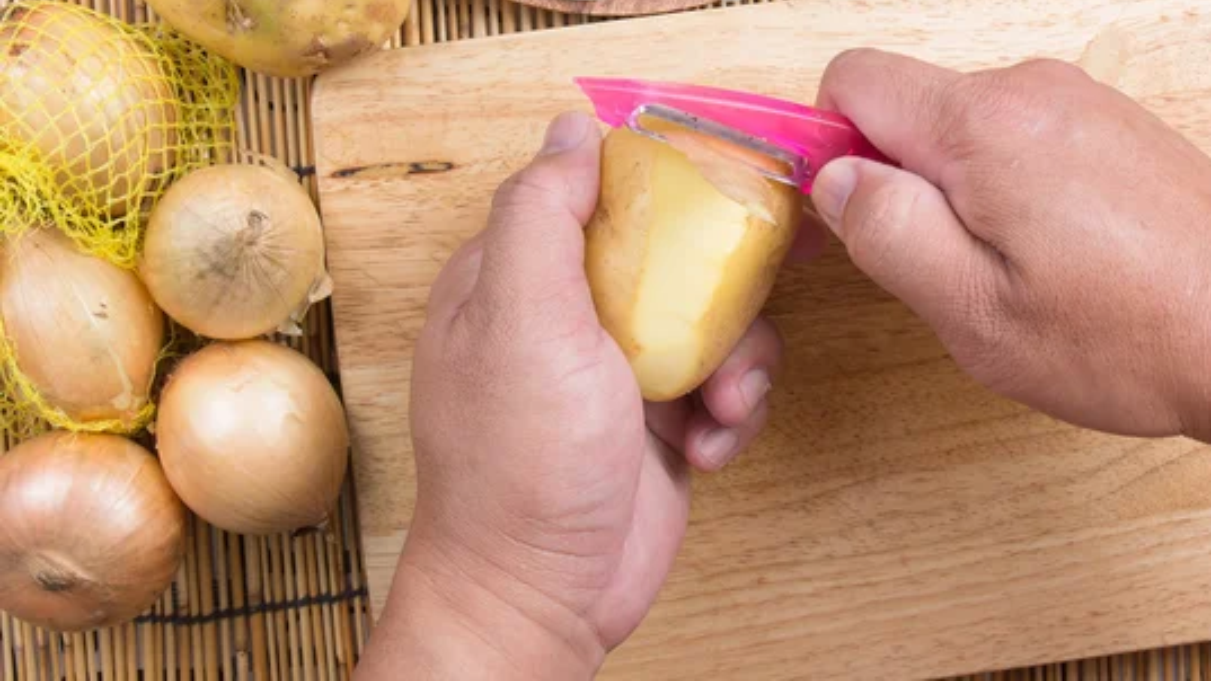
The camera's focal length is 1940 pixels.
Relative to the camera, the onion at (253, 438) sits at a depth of 0.702 m.
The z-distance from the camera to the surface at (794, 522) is 0.743 m.
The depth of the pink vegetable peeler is 0.645 m.
